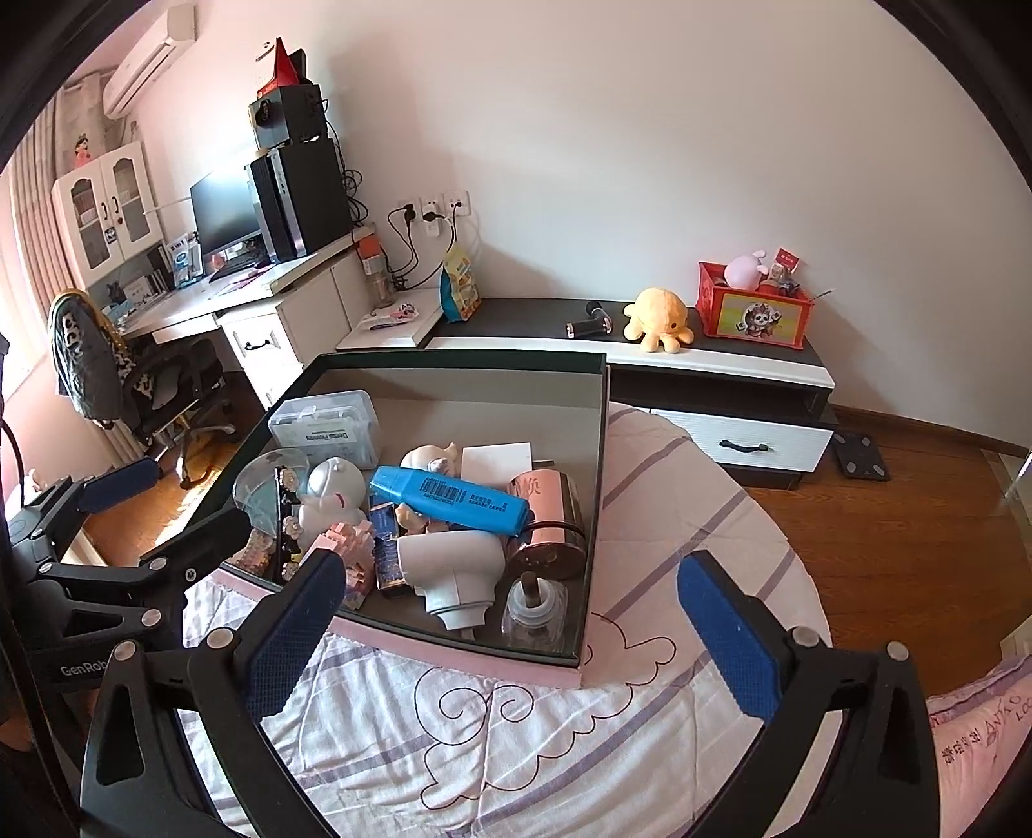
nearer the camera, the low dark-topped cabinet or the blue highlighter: The blue highlighter.
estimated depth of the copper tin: 8 inches.
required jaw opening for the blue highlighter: 1 inch.
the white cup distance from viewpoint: 8 inches.
